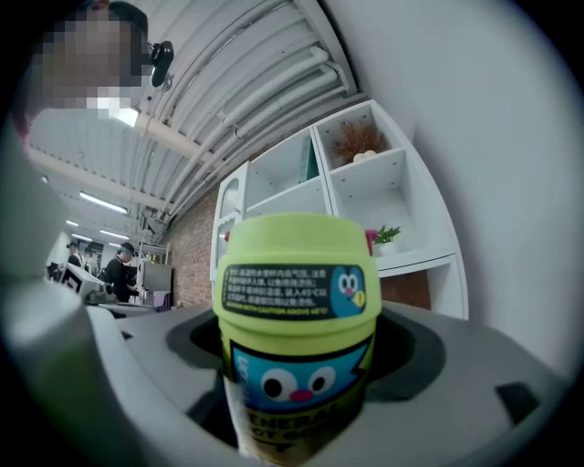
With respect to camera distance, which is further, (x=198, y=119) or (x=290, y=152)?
(x=198, y=119)

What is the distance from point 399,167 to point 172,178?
310.8cm

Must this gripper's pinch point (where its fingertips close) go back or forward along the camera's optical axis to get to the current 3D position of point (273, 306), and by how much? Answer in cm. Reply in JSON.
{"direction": "back", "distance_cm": 5.6}

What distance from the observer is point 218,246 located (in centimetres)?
68.9

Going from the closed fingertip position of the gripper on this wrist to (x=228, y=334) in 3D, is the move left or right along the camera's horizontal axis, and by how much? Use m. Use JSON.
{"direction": "left", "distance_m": 0.027}

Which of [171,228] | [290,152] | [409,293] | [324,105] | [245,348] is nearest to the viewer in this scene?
[245,348]

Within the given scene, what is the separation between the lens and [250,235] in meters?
0.067

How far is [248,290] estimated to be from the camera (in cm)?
5.4

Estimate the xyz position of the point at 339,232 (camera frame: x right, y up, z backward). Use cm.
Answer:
(2.3, -0.1, -6.9)

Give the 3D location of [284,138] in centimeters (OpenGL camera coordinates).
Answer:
(-11.4, 90.6, -119.3)

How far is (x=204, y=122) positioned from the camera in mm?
1212

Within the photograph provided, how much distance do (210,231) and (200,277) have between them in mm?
569

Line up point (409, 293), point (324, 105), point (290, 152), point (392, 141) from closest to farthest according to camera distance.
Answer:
point (392, 141) < point (409, 293) < point (290, 152) < point (324, 105)

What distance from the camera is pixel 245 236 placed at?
6.8 cm

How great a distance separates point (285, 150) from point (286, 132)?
2.552ft

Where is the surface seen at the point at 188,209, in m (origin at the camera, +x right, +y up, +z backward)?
(-2.081, 0.416, -2.251)

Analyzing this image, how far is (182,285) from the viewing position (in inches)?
65.02

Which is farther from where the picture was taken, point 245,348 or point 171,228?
point 171,228

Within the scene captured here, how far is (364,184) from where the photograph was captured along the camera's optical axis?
0.493m

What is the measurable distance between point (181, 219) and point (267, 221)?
11.019ft

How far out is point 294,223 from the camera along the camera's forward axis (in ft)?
0.206

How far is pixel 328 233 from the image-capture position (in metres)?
0.065

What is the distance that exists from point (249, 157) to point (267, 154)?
3.103 feet

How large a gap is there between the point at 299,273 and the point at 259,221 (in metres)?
0.032

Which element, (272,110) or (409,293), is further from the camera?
(272,110)

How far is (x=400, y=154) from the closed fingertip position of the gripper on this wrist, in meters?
0.501

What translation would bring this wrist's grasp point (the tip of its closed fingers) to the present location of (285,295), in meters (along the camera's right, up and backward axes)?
(0.003, 0.027, 0.055)
